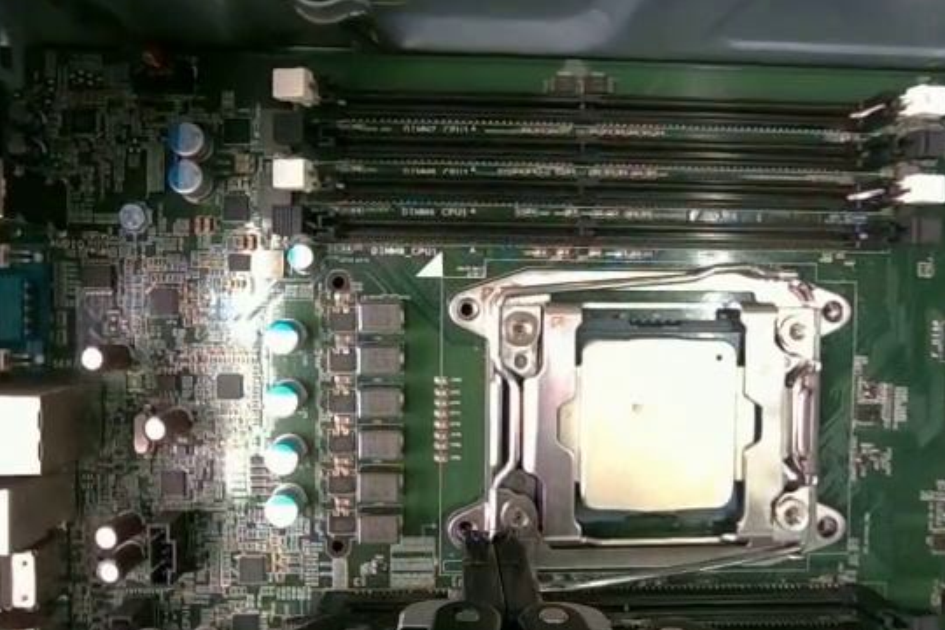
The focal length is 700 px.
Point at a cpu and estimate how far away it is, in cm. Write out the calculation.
Position in the image: (658, 422)
Edges: (653, 338), (653, 511)
Size in pixels = 511 - 338 = 173 px
Real size ≈ 4.3 cm
Depth = focal length · real size / size in pixels = 700 · 4.3 / 173 = 17.4 cm
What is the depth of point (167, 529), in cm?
16.4
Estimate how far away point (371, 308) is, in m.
0.17
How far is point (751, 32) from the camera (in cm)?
16.3
